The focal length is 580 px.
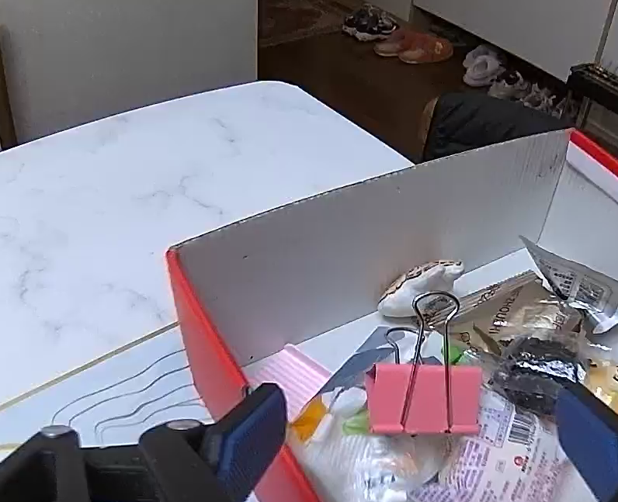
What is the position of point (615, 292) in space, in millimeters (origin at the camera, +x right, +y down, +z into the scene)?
(180, 25, 311)

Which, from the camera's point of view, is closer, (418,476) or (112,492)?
(112,492)

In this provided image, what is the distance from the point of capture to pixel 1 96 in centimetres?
99.2

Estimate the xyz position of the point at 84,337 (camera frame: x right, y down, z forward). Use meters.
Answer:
(-0.151, 0.056, 0.365)

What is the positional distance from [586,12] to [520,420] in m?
1.933

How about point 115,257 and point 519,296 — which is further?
point 115,257

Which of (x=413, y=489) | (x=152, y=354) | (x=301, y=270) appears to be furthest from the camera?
(x=152, y=354)

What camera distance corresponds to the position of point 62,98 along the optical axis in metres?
1.143

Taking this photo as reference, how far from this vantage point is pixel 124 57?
3.836 feet

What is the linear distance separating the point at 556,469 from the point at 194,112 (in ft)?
1.539

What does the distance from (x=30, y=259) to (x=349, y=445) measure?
29.2 cm

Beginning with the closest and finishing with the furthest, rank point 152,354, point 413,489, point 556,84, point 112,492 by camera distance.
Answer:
point 112,492 < point 413,489 < point 152,354 < point 556,84

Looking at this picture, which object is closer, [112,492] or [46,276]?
[112,492]

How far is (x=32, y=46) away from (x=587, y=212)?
3.549 ft

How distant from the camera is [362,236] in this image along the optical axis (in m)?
0.330

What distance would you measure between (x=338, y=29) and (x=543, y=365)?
104.29 inches

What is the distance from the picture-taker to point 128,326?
1.221ft

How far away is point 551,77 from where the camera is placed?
202.6cm

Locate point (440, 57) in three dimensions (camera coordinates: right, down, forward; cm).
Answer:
(55.0, -85.0, 239.2)

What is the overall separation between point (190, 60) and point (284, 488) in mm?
1215

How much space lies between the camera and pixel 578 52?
1829mm

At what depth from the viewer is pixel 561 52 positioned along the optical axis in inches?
74.63

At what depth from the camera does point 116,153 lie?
0.520 meters
